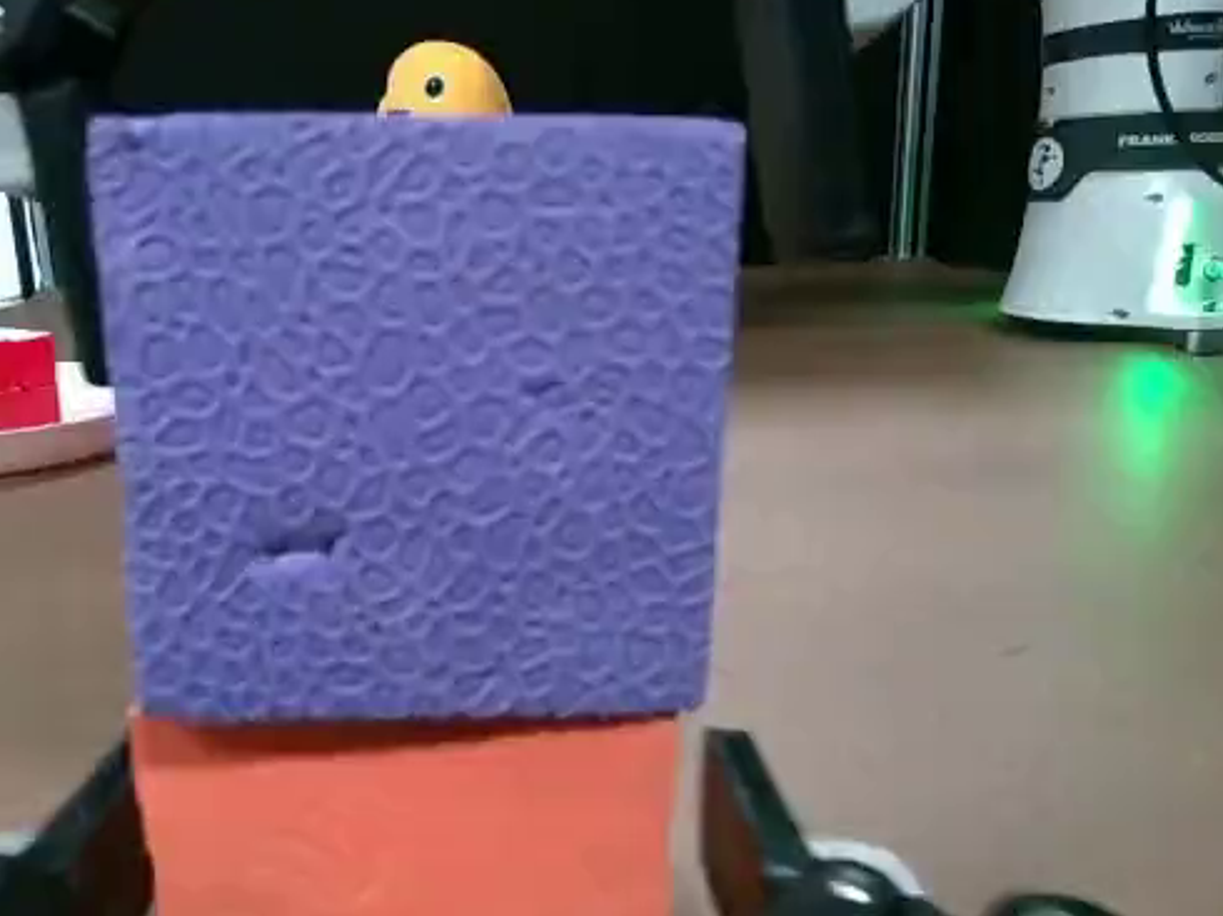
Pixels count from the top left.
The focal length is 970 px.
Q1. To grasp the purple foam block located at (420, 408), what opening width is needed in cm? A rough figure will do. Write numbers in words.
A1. six centimetres

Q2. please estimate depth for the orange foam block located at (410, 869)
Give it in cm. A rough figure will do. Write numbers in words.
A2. eleven centimetres

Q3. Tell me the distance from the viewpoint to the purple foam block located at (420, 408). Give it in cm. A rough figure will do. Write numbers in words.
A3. ten centimetres

